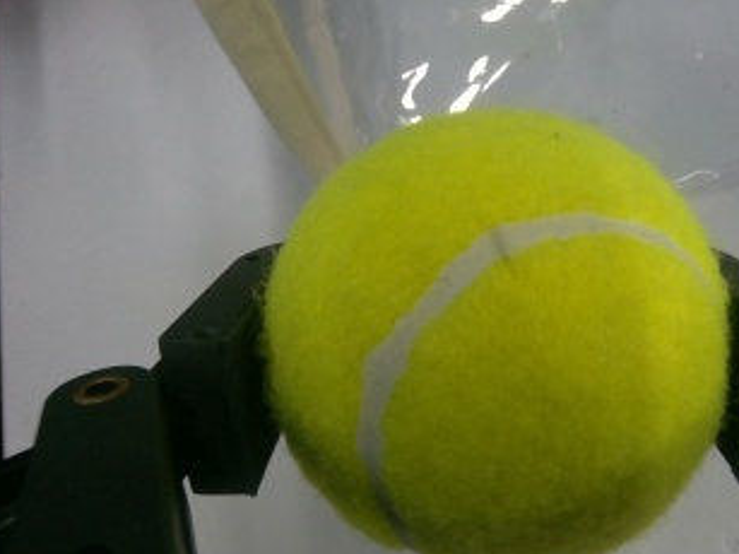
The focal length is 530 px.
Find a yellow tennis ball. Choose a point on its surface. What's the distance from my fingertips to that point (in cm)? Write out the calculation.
Where the fingertips would meet: pixel (483, 316), depth ≈ 11.2 cm
Yellow tennis ball: pixel (497, 292), depth ≈ 5.9 cm
Forward = object depth − fingertip depth = 5.9 − 11.2 = -5.3 cm
Right of the fingertips ≈ -0.3 cm
Down from the fingertips ≈ -0.6 cm
Distance = √(forward² + right² + down²) = √((-5.3)² + (-0.3)² + (-0.6)²) = 5.3 cm
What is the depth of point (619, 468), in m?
0.061
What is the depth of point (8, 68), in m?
0.239
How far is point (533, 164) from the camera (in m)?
0.067
